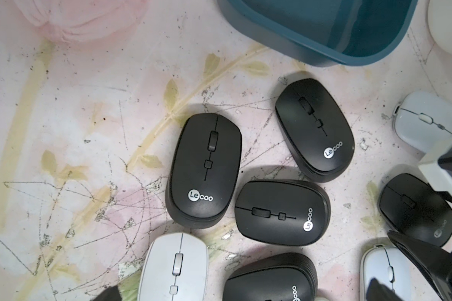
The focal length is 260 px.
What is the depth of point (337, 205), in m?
0.28
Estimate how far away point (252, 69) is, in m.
0.24
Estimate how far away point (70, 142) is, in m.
0.22
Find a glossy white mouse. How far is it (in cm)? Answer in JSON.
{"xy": [429, 120], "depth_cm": 26.6}
